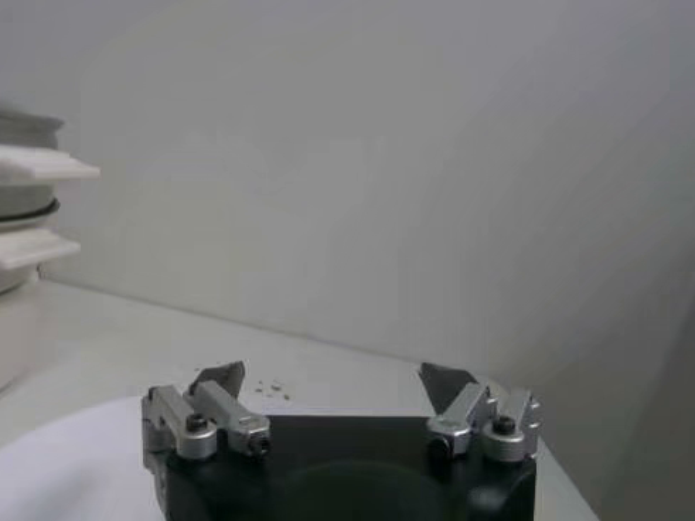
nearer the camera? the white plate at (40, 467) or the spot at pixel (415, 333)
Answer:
white plate at (40, 467)
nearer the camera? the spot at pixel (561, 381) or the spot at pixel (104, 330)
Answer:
spot at pixel (104, 330)
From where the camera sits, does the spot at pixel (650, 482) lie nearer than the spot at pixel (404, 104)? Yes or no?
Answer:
no
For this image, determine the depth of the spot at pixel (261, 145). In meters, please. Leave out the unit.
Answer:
0.574
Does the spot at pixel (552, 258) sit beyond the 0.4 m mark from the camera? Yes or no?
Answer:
yes
